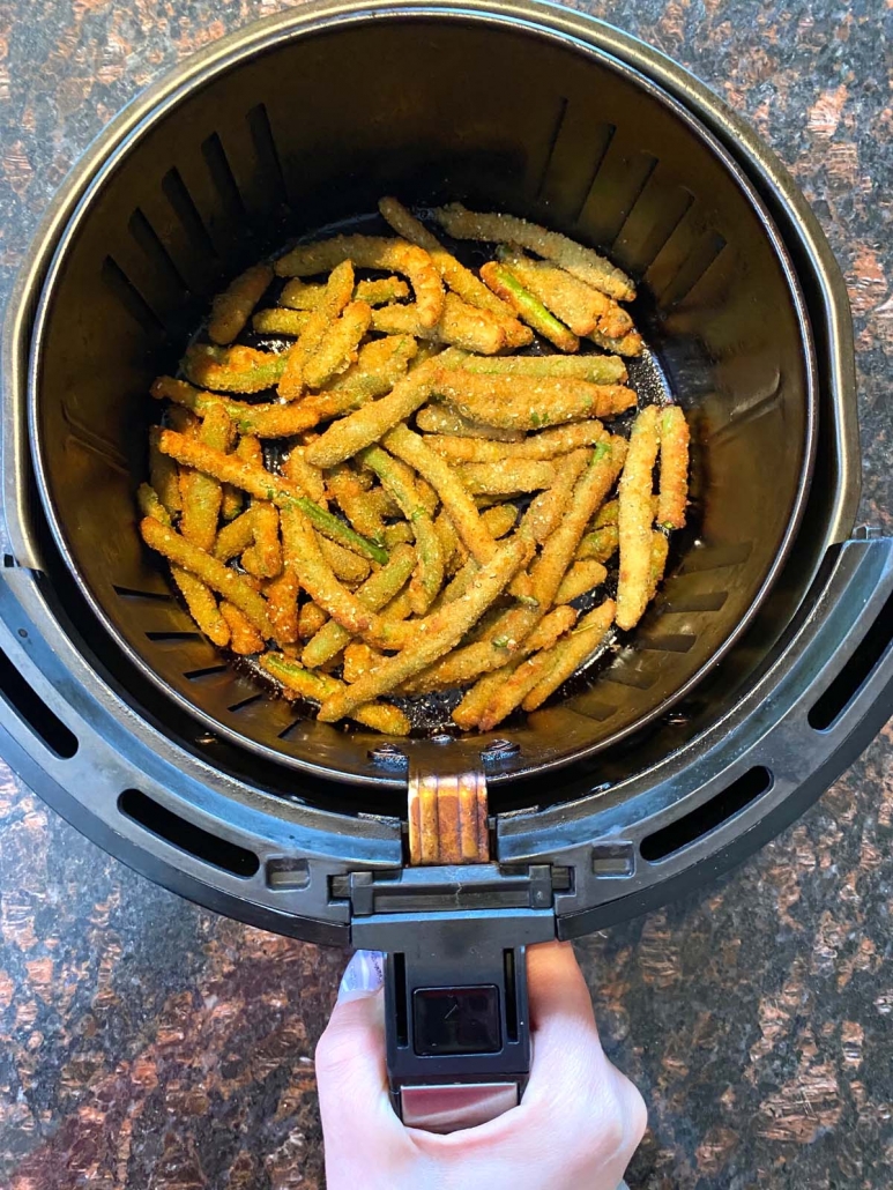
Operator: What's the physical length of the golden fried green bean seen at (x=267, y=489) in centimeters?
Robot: 7.9
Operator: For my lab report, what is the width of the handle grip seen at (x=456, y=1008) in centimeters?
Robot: 3.3
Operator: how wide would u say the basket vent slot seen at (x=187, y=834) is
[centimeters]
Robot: 0.7
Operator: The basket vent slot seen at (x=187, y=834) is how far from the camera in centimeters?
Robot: 27.9
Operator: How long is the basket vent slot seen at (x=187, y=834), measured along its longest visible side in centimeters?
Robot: 3.8
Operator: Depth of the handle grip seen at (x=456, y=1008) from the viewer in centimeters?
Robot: 26.1
